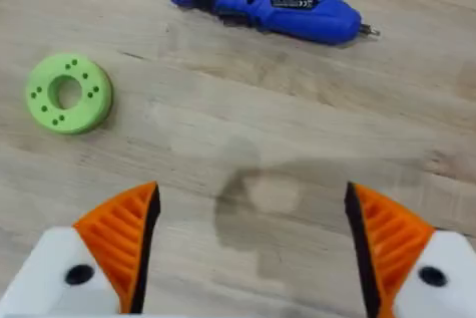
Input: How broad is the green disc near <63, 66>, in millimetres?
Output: around 92 millimetres
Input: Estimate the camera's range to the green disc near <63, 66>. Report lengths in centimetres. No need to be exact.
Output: around 40 centimetres
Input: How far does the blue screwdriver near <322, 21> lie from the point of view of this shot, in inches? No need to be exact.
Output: around 15 inches
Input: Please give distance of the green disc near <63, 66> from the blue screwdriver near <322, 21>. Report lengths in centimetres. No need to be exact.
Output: around 28 centimetres
